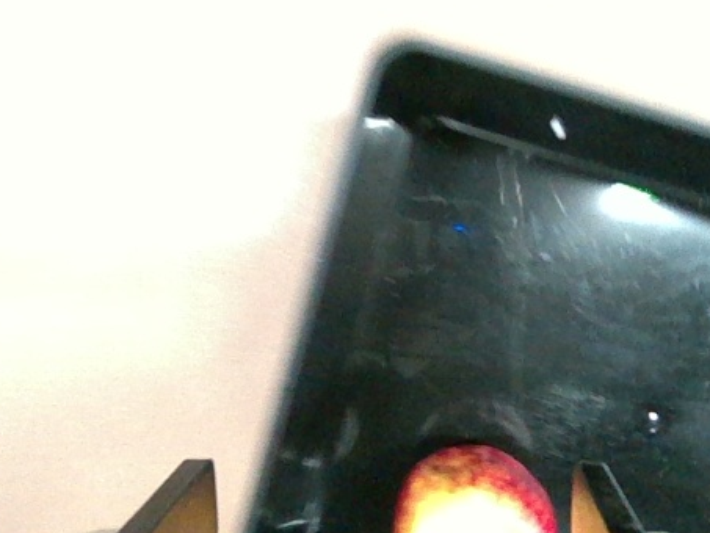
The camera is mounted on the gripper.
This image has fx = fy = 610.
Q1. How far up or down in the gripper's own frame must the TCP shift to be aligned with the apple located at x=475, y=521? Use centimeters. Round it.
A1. 4 centimeters down.

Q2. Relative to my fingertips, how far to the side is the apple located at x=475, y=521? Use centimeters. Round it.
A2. 3 centimeters to the right.

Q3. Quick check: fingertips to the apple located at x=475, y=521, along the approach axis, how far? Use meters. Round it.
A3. Roughly 0.07 meters.

